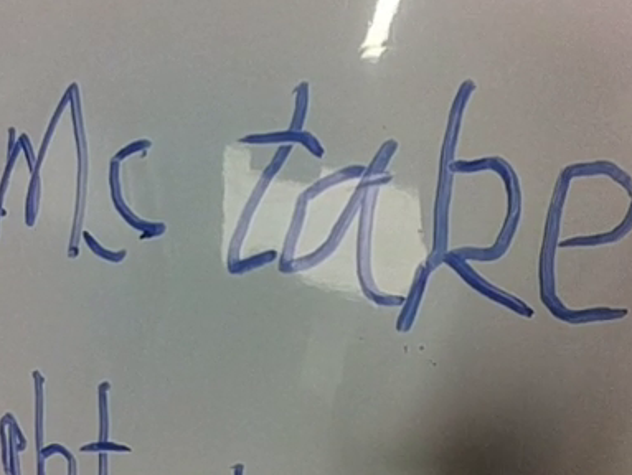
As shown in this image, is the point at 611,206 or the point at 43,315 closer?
the point at 611,206

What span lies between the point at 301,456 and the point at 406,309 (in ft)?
0.141

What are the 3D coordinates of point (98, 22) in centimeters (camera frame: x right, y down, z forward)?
(-5.3, -5.5, 12.8)

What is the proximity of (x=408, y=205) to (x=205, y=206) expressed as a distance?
1.76 inches

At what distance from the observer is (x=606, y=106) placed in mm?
102

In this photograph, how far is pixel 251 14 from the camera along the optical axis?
118 mm

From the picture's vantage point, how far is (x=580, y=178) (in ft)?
0.342

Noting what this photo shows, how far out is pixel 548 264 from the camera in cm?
10.8

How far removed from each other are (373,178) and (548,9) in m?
0.051

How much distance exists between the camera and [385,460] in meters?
0.120

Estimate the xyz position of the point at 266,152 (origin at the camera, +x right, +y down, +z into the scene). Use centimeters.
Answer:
(-1.0, -1.8, 12.0)

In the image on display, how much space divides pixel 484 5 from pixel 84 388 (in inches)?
5.27

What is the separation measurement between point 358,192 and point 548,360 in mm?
52

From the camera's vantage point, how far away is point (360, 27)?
11.3cm

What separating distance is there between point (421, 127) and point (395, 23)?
22 millimetres

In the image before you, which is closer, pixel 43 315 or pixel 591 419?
pixel 591 419

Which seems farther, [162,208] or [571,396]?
[162,208]

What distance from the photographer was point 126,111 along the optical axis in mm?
128

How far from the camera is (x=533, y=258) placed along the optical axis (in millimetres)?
108

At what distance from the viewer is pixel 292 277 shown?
121mm

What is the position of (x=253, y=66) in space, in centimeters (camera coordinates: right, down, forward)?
(-1.3, -3.7, 11.9)
